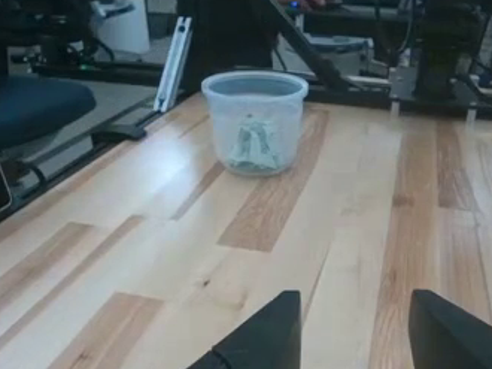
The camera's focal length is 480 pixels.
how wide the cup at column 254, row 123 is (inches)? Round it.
About 3 in across.
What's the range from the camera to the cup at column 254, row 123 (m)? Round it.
Maybe 0.45 m.
